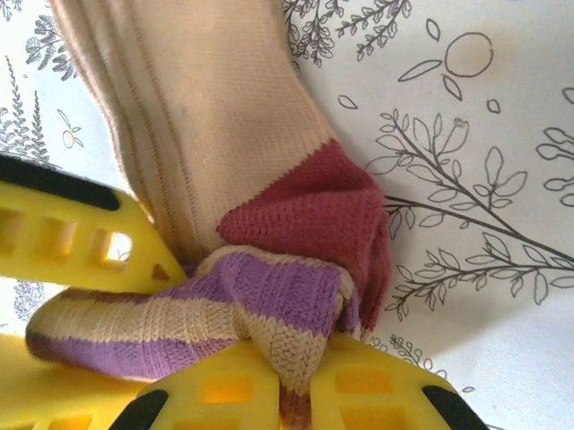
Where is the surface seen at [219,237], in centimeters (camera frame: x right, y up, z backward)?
(-2.2, -0.7, -10.8)

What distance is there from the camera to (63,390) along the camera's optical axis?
0.08 metres

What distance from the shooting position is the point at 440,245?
0.273ft

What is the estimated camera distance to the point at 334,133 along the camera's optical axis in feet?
0.30

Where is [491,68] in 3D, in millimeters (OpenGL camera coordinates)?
(41, 30, -71)

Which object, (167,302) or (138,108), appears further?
(138,108)

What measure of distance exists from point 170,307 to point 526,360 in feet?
0.28

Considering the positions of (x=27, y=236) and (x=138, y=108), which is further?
(x=138, y=108)

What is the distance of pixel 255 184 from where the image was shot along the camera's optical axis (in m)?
0.10

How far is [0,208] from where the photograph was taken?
73 millimetres

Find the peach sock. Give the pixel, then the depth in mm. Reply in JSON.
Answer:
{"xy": [197, 116], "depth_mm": 107}

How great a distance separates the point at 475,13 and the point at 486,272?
55mm

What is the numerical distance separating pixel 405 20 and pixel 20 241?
0.320ft

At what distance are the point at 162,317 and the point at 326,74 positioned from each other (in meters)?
0.07

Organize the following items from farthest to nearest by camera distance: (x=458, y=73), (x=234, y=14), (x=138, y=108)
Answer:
(x=138, y=108)
(x=234, y=14)
(x=458, y=73)

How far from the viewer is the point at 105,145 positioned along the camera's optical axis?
0.14 metres

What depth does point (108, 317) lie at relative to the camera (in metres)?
0.09

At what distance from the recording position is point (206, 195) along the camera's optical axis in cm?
10.8
